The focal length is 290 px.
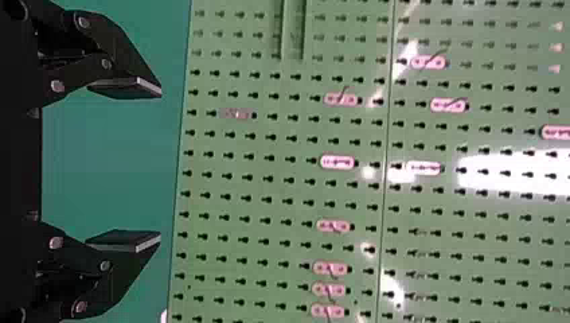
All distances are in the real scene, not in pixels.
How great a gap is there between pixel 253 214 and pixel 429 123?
1.701 feet

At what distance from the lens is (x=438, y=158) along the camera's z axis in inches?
29.38

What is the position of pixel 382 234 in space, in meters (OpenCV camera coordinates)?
(0.254, 0.185, 0.750)

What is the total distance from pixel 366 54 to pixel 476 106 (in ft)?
1.032

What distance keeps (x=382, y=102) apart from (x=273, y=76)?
0.304 meters

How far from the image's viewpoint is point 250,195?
0.789 metres

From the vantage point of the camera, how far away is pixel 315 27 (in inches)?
30.37

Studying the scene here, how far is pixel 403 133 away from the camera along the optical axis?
0.753 meters

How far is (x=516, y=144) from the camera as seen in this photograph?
73.5 centimetres

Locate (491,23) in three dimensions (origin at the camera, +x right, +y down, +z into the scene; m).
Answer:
(0.544, -0.367, 0.754)

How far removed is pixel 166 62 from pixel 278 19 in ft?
1.046

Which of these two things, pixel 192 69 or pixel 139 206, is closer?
pixel 139 206

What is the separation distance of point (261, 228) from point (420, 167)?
0.443m

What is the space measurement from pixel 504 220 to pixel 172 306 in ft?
2.952

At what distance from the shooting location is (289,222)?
78.9 cm

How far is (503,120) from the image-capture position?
2.424 ft

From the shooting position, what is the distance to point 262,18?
79.6cm

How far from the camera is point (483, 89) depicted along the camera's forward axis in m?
0.744

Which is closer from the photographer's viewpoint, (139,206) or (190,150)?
(139,206)

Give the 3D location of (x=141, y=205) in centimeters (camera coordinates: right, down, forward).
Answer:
(-33.7, 9.9, 68.4)

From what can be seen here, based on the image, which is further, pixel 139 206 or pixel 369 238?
pixel 369 238
